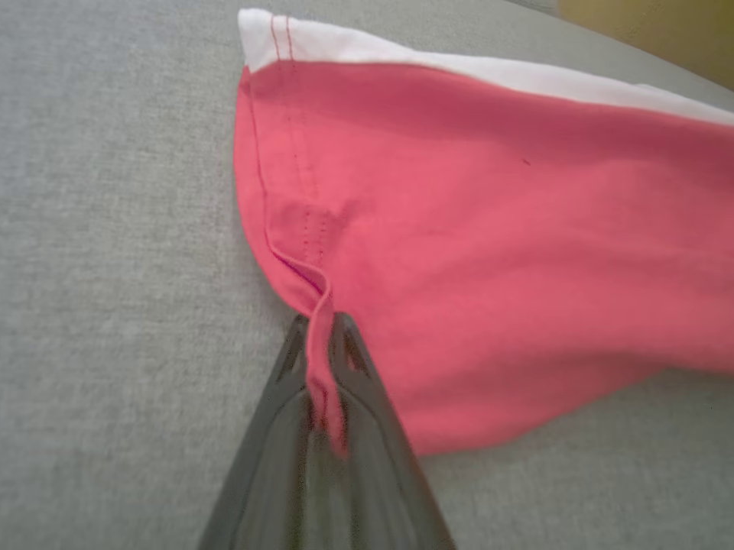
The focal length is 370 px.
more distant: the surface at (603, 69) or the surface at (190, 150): the surface at (603, 69)
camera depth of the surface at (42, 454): 7.0 centimetres
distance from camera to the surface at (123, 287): 9.2 centimetres
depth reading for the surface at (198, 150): 12.0 centimetres
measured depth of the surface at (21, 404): 7.3 centimetres
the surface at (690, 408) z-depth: 14.5 centimetres
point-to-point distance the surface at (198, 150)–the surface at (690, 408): 20.0 centimetres
